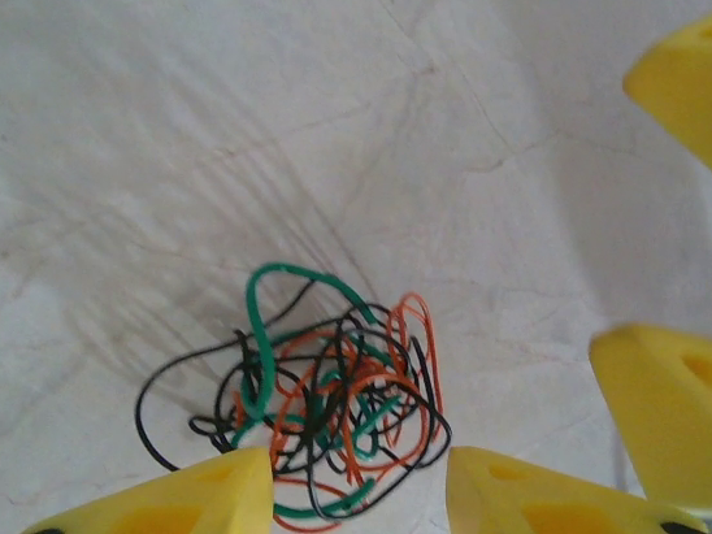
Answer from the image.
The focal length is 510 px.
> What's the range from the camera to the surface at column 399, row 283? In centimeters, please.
Approximately 21.6 cm.
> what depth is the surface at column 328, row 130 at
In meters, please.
Approximately 0.197 m.
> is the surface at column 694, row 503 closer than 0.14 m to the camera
Yes.
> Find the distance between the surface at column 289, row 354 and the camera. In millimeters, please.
Approximately 192 mm.
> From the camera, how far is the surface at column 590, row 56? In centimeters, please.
Approximately 26.7 cm.
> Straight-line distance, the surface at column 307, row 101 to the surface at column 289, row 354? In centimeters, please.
Approximately 9.5 cm.
